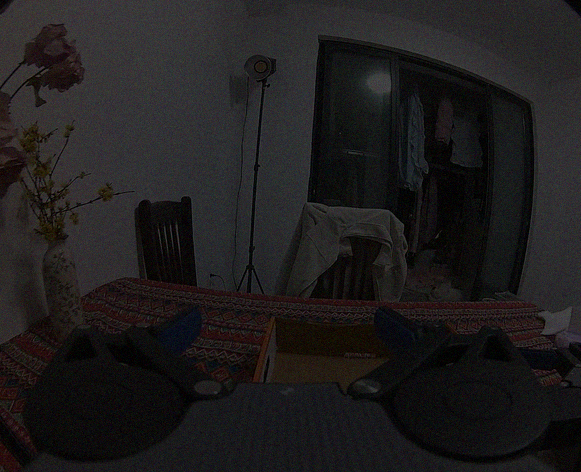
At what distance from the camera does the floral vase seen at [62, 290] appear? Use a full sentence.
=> Measured from the camera, the floral vase seen at [62, 290] is 0.34 m away.
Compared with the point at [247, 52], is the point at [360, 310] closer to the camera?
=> yes
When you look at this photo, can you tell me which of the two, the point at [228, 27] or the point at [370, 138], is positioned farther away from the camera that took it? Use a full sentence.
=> In this photo, of the point at [228, 27] and the point at [370, 138], the more distant one is the point at [370, 138].
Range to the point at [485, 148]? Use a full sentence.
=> The picture puts the point at [485, 148] at a depth of 2.42 m.
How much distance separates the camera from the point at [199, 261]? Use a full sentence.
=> The point at [199, 261] has a depth from the camera of 1.38 m.
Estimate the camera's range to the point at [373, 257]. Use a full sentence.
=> Measured from the camera, the point at [373, 257] is 1.25 m away.
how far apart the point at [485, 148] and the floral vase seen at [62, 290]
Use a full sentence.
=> A straight line from the point at [485, 148] to the floral vase seen at [62, 290] would be 3.60 m long.
